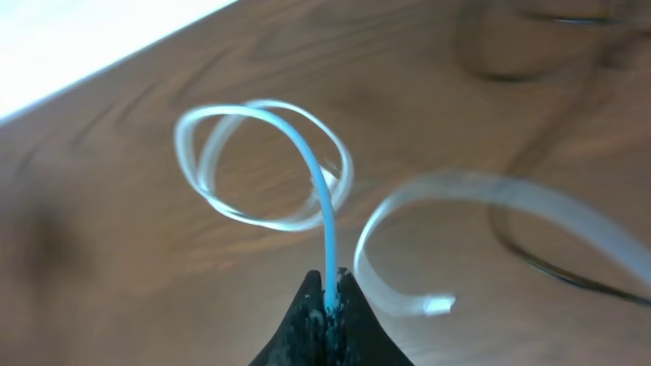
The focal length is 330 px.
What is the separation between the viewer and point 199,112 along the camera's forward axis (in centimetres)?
45.9

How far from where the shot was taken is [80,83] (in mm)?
524

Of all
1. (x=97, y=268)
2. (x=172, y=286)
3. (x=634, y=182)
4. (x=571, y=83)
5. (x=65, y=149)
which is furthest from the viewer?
(x=65, y=149)

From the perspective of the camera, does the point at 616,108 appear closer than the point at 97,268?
Yes

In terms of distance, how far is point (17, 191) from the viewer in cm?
53.4

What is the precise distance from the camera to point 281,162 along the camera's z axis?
1.375 ft

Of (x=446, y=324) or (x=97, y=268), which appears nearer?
(x=446, y=324)

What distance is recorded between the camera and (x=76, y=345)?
18.50 inches

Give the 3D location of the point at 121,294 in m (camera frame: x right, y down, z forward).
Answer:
(-0.282, 0.159, 0.460)

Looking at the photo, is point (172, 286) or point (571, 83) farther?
point (172, 286)

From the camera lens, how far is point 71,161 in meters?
0.511

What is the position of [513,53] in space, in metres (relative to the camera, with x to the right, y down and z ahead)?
(0.211, -0.142, 0.362)

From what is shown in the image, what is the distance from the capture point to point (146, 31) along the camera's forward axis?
477 mm

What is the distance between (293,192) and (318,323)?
0.346 m

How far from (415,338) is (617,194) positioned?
24.9 centimetres

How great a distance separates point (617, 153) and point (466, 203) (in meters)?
0.152

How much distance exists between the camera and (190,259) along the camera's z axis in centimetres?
43.7

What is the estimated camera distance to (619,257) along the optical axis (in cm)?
31.6

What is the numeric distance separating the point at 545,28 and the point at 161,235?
1.749 ft

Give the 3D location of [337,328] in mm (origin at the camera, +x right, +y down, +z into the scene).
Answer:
(3, 29, 65)

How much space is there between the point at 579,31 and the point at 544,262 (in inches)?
9.75

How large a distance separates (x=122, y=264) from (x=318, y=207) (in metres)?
0.299

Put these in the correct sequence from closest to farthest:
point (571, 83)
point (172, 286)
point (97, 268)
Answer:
point (571, 83)
point (172, 286)
point (97, 268)
